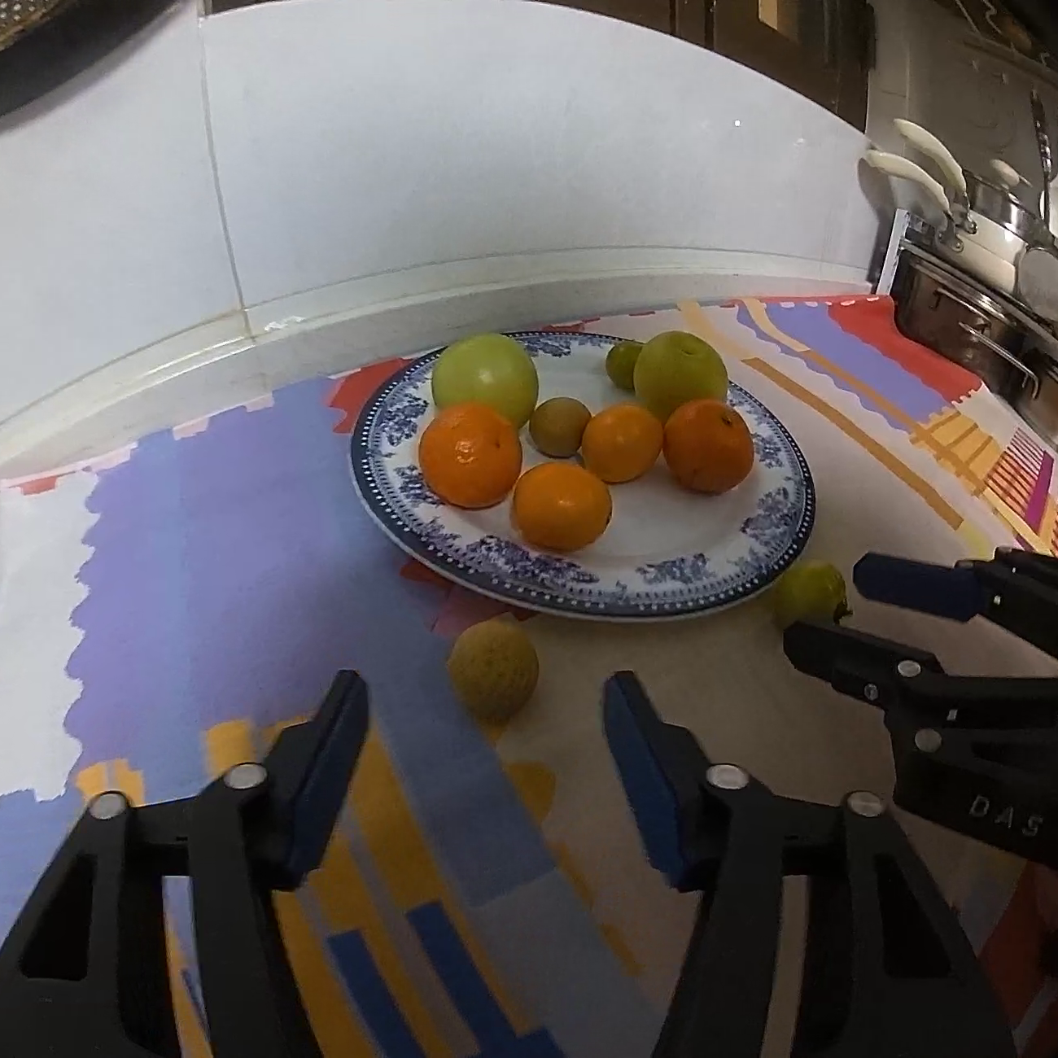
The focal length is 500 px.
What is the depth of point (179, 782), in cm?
12.5
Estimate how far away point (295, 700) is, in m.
0.147
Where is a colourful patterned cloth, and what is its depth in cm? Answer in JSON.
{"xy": [182, 568], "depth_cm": 18.5}
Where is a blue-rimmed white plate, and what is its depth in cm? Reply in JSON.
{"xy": [702, 589], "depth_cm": 15.9}
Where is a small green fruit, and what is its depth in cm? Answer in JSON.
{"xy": [806, 593], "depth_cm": 14.4}
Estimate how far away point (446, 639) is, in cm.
16.3
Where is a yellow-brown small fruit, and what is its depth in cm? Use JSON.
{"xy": [495, 668], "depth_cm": 13.3}
